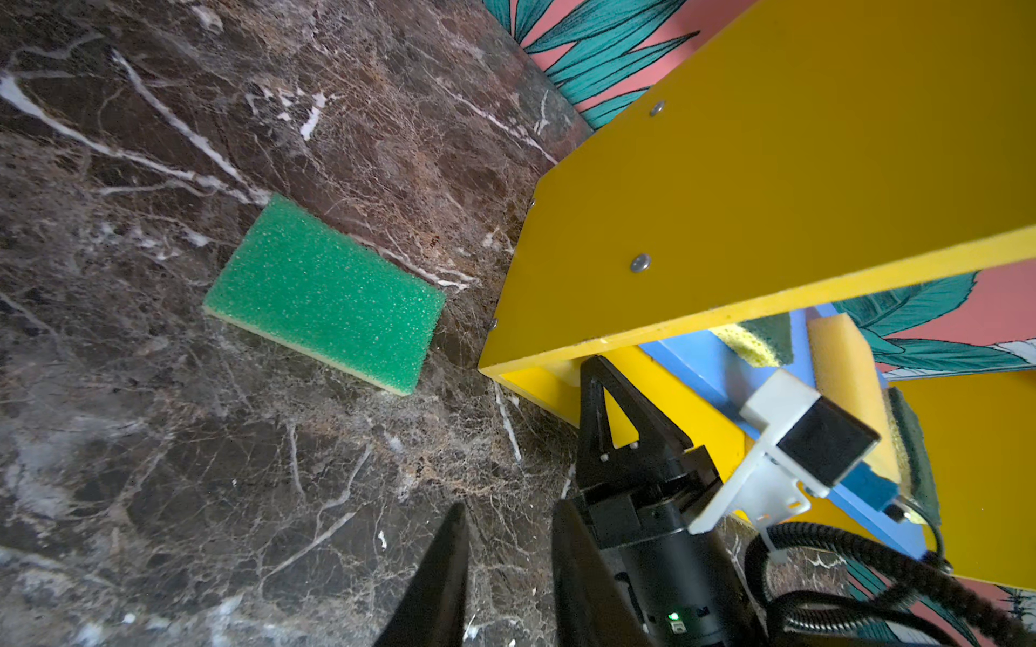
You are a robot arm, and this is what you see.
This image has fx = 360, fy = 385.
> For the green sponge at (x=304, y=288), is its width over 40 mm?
Yep.
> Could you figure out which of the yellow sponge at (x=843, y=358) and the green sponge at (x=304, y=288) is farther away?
yellow sponge
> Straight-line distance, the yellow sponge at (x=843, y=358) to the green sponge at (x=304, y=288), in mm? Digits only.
393
